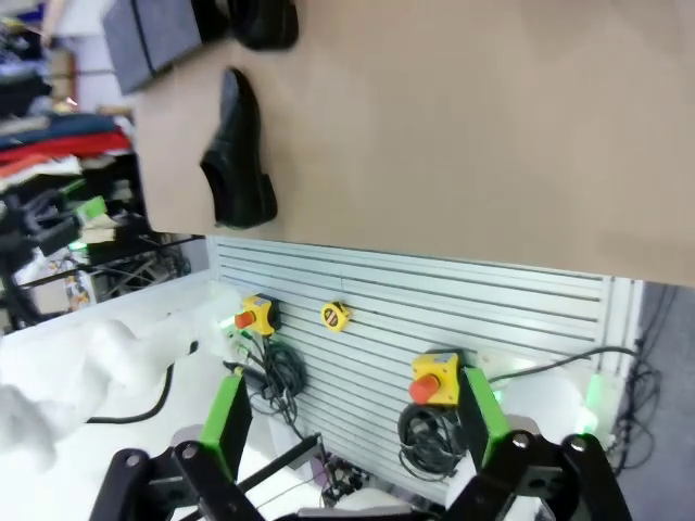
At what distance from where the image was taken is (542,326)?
0.531 meters

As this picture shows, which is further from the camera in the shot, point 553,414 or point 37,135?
point 37,135

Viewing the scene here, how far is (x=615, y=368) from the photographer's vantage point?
1.514 ft

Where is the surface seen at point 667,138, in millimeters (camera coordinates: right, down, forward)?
(290, -117, 261)

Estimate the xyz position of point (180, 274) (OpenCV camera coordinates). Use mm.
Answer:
(-1443, 58, 3201)

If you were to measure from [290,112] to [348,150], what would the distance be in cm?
12.5

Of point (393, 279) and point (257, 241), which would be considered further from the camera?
point (257, 241)

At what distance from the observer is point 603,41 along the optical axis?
0.272 metres

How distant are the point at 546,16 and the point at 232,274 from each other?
94.7 cm

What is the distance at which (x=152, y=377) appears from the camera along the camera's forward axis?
2.679ft

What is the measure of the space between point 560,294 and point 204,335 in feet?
2.650

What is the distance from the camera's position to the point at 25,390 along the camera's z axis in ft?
4.512

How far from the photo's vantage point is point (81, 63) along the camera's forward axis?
4.010 meters

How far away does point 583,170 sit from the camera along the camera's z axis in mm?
327

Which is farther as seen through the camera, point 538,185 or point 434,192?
point 434,192

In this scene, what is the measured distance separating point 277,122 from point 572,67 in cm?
43.0

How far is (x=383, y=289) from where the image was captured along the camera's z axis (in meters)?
0.717
